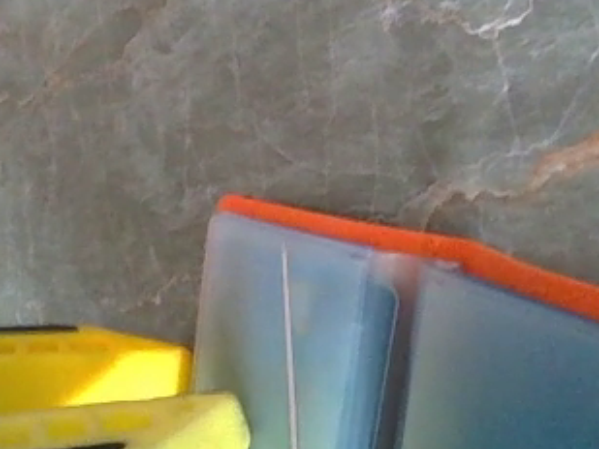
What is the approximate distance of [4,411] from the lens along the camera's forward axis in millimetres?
189

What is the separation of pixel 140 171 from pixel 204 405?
88 millimetres

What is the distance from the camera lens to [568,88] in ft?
0.439

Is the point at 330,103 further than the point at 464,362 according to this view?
Yes

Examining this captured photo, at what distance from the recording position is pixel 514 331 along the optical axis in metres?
0.133

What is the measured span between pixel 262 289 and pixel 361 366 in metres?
0.036

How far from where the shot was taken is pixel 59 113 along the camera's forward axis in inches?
10.41

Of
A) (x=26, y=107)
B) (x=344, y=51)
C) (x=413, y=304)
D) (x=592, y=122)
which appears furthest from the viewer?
(x=26, y=107)

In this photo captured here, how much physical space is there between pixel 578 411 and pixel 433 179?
0.054 metres

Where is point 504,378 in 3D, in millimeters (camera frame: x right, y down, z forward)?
(36, 27, 134)

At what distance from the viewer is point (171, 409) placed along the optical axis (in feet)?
0.533

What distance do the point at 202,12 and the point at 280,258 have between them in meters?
0.076

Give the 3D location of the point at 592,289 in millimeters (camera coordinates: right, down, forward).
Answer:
(50, 11, 130)

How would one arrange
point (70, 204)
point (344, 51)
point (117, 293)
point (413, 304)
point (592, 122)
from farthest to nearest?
point (70, 204)
point (117, 293)
point (344, 51)
point (413, 304)
point (592, 122)

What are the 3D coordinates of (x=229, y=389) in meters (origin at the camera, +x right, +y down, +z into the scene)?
(-0.017, 0.041, 0.187)

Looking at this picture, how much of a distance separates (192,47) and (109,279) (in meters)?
0.080

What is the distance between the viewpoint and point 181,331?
214mm

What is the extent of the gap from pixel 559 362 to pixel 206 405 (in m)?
0.077

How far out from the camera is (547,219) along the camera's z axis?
137mm

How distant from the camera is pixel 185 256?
0.213 m

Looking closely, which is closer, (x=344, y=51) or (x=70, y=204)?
(x=344, y=51)

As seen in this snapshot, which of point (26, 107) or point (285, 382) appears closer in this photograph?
point (285, 382)

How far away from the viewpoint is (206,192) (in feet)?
0.677
